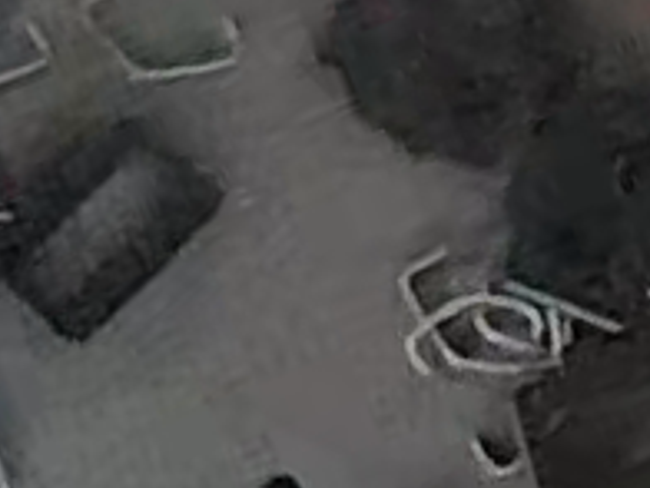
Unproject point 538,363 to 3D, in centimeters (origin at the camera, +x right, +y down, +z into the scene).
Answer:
(5.0, 2.8, 44.8)

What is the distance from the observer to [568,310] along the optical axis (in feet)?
1.48

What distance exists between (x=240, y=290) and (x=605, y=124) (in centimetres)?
9.6

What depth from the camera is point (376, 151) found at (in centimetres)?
45.9

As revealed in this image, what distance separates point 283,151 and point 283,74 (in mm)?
19

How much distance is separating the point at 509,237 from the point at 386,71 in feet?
0.17

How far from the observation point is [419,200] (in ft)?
1.50

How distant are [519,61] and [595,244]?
0.05 meters

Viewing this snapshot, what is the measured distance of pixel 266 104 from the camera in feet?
1.51

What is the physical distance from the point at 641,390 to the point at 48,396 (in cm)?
13.9

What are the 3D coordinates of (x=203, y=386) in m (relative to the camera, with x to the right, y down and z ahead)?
(-0.029, 0.034, 0.447)

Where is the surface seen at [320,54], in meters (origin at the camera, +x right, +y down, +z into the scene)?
(-0.001, -0.046, 0.462)

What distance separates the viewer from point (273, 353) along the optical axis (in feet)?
1.47

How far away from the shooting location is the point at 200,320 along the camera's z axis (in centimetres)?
45.0

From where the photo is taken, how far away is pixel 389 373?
44.8cm

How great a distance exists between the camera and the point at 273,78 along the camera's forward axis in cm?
46.1

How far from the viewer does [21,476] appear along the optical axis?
44.6 cm
